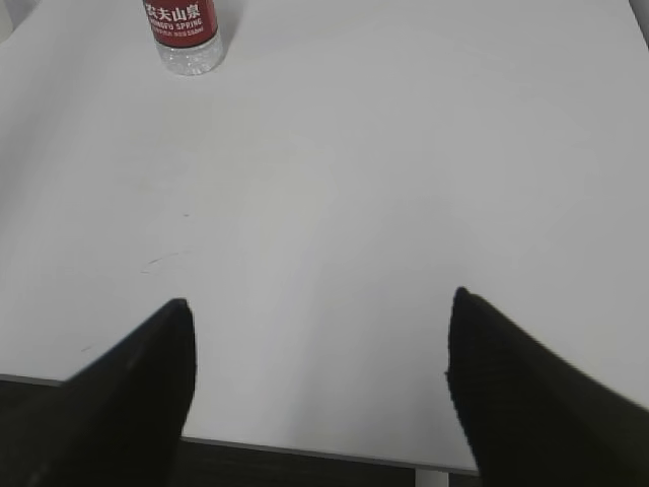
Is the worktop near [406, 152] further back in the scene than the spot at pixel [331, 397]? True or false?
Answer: true
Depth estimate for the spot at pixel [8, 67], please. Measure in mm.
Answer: 501 mm
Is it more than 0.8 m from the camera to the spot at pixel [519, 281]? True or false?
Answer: false
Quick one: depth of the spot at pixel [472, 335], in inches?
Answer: 4.3 in
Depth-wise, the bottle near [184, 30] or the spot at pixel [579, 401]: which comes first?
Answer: the spot at pixel [579, 401]
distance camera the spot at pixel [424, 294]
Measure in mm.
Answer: 360 mm
